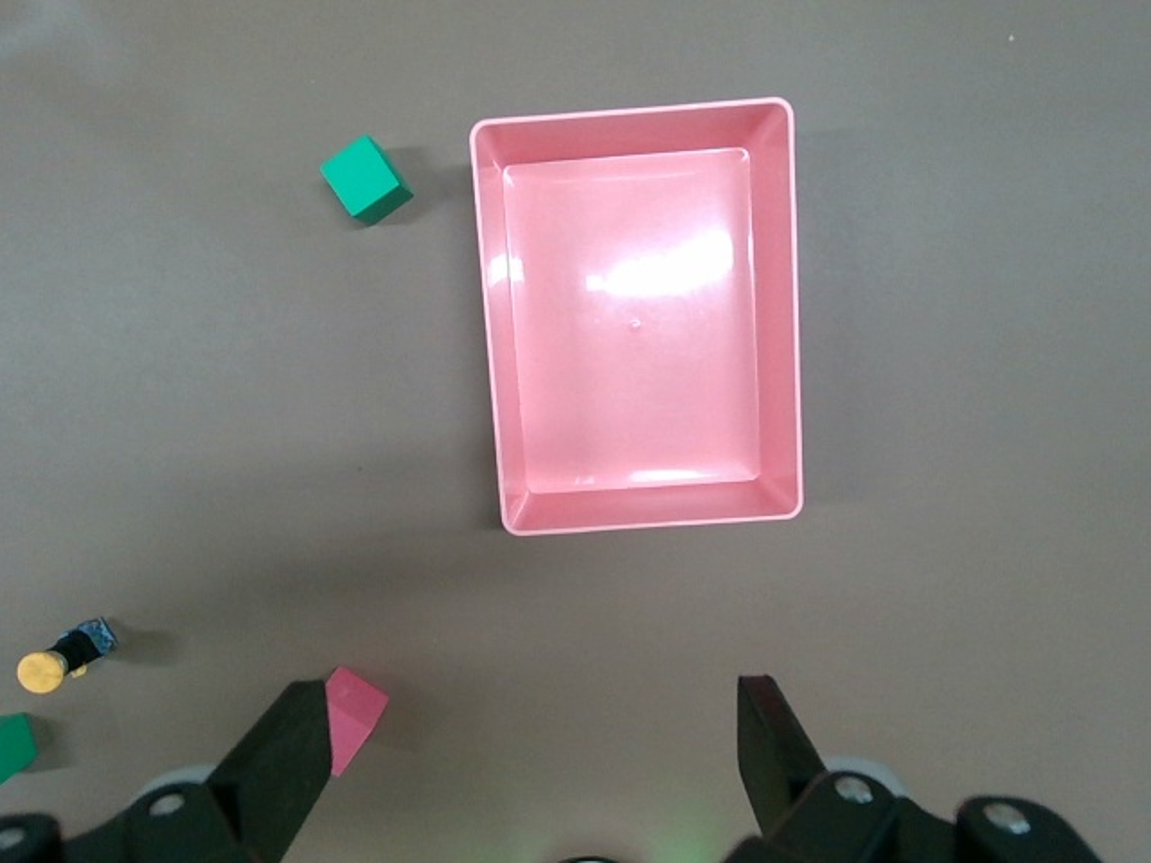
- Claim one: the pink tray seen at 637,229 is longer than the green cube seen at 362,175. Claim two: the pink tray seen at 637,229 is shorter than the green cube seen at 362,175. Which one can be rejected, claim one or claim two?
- claim two
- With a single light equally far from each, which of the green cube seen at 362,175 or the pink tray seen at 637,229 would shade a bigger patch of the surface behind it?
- the pink tray
